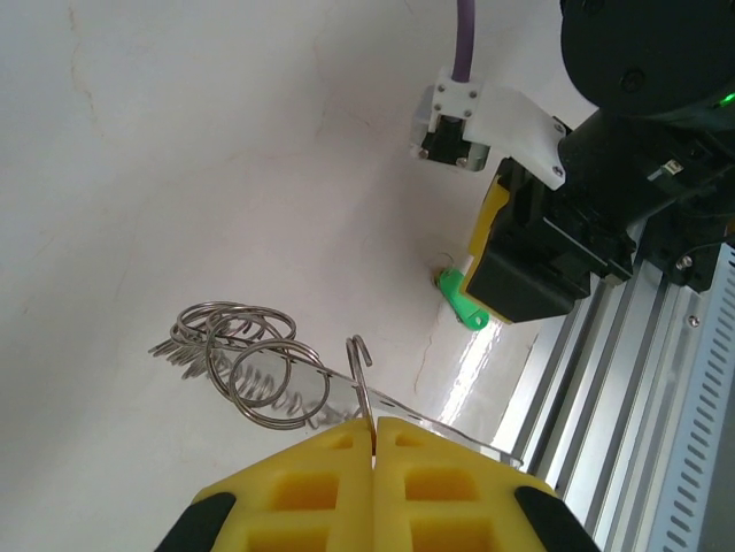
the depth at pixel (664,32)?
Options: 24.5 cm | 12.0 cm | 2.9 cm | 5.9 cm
12.0 cm
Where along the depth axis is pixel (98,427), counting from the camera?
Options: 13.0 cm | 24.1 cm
24.1 cm
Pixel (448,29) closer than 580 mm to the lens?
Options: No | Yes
Yes
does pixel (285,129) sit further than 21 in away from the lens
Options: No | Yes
No
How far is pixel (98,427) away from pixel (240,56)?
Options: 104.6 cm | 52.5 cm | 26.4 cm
26.4 cm
